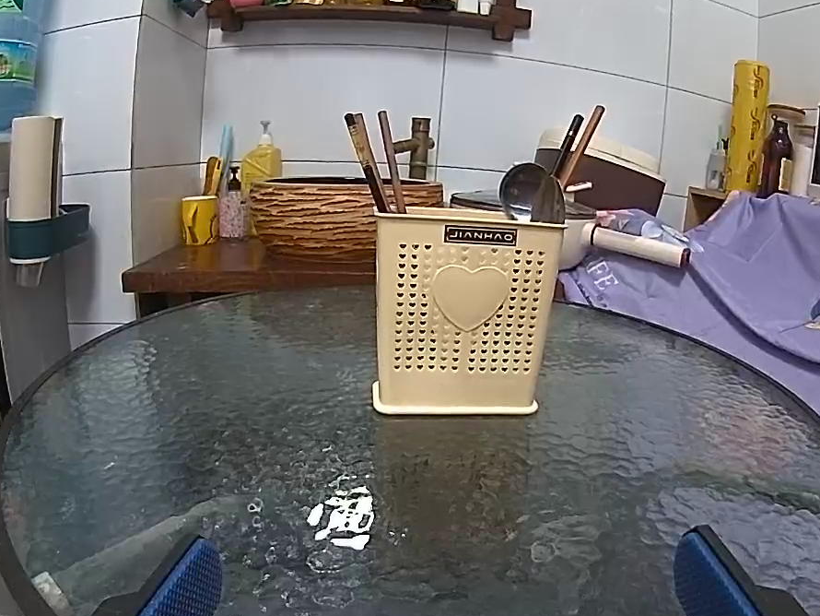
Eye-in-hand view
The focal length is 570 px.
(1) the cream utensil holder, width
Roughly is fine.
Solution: 133 mm
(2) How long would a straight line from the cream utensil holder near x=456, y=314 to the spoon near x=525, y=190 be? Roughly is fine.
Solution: 125 mm
